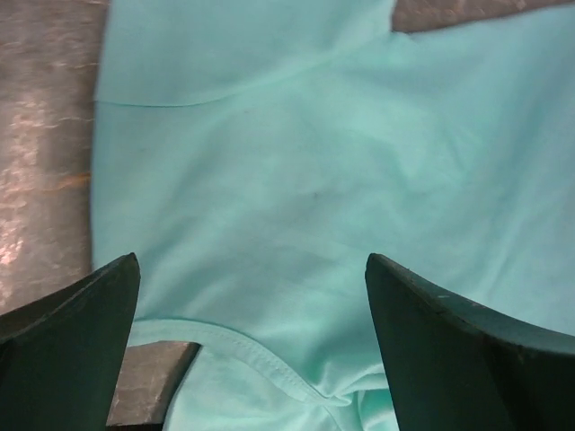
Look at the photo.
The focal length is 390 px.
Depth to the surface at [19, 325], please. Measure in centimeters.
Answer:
7.9
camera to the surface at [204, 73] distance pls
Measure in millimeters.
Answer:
208
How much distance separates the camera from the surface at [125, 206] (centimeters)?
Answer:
20.7
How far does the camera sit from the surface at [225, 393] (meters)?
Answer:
0.248
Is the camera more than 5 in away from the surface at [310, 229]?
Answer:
yes
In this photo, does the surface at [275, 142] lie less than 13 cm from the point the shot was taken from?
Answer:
no
